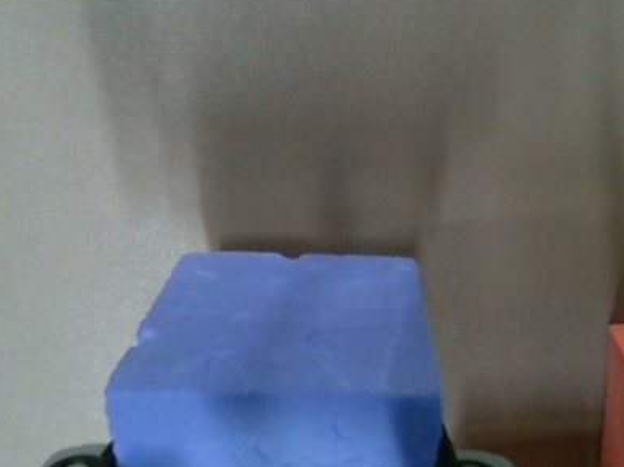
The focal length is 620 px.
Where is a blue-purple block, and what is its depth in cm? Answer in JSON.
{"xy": [277, 400], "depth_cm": 10.6}
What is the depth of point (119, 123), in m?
0.17
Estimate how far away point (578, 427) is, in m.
0.22
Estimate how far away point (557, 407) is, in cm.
21.6
